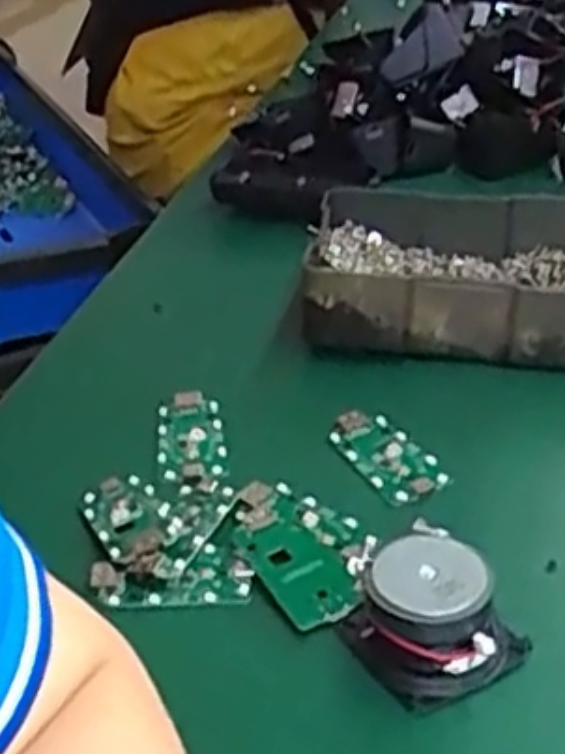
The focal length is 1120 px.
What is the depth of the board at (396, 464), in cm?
50.7
